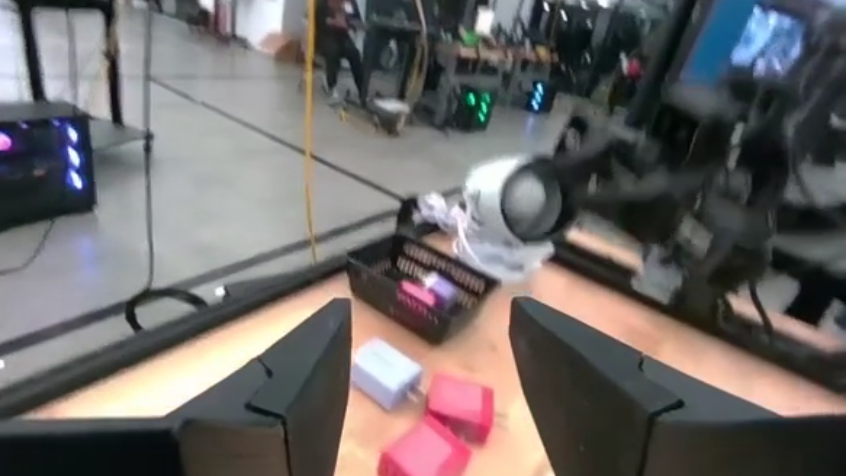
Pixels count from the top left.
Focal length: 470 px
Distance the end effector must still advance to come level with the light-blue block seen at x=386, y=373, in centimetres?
25.0 centimetres

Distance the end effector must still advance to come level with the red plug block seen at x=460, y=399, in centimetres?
23.2 centimetres

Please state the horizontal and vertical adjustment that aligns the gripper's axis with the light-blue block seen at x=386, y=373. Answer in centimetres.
1.0 centimetres to the left, 20.3 centimetres down

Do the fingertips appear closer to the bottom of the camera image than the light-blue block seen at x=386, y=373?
No

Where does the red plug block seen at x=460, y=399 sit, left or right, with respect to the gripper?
Right

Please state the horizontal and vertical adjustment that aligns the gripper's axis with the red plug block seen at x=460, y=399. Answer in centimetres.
5.3 centimetres to the right, 21.7 centimetres down

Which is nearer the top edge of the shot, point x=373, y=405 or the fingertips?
The fingertips

